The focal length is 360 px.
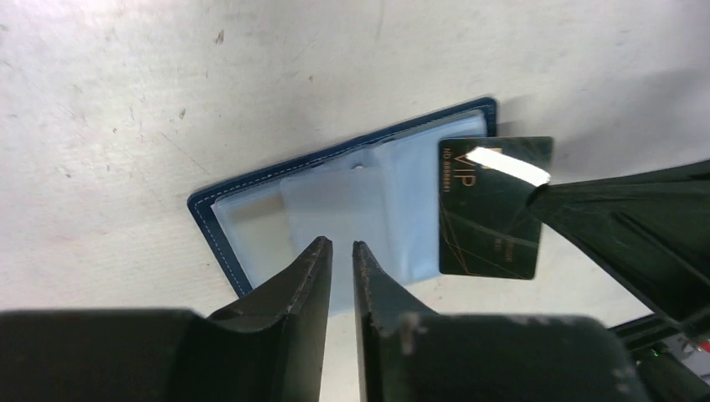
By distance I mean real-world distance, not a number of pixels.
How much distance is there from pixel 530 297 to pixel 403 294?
245 mm

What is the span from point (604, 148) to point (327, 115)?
0.183m

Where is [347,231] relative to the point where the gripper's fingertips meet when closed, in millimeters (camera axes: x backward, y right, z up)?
(-47, 2, 3)

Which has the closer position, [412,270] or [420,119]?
[420,119]

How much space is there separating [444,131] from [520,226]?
0.067 meters

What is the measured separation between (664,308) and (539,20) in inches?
5.66

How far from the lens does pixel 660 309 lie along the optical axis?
159 mm

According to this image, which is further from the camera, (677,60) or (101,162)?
(677,60)

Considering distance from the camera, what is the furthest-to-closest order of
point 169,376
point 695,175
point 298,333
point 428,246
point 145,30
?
point 428,246, point 695,175, point 145,30, point 298,333, point 169,376

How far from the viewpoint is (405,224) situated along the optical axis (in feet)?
0.656

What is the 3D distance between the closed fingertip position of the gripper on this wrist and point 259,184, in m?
0.051

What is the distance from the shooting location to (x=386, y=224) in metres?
0.198

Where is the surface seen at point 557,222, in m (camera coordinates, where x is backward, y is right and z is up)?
(-0.179, 0.102, -0.008)

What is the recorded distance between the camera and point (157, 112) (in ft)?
0.473

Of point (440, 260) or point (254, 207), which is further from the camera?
point (440, 260)

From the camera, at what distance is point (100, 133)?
0.142m

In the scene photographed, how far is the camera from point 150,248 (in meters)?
0.172

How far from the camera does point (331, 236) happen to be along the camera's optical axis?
195mm

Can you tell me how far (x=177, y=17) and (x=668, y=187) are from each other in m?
0.208

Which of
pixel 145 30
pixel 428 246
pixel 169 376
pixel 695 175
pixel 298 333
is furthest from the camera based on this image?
pixel 428 246

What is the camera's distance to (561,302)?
307 mm

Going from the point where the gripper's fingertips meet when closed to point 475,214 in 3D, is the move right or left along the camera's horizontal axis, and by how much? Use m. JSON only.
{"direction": "right", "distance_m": 0.072}

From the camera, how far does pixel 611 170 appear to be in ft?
0.793

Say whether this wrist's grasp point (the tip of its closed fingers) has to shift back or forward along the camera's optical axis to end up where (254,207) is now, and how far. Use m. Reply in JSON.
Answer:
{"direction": "forward", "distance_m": 0.025}

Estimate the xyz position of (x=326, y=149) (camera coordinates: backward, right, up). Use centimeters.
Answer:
(-17.3, -1.2, 2.7)

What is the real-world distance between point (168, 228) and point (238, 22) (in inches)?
3.82

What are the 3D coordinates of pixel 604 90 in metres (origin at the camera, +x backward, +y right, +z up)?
(-0.206, 0.145, 0.066)
